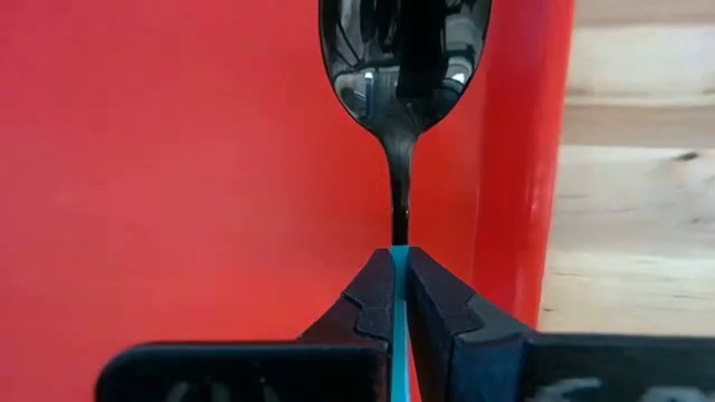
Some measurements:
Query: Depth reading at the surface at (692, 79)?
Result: 13.7 centimetres.
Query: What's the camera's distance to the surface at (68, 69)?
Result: 16.8 centimetres.
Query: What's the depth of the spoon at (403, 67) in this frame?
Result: 9.2 centimetres.
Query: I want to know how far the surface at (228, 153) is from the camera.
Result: 16.4 centimetres.
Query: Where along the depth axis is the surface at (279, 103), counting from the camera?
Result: 15.7 centimetres.
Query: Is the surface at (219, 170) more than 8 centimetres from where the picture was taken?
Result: Yes.
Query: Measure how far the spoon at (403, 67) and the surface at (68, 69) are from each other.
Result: 16.9 centimetres.
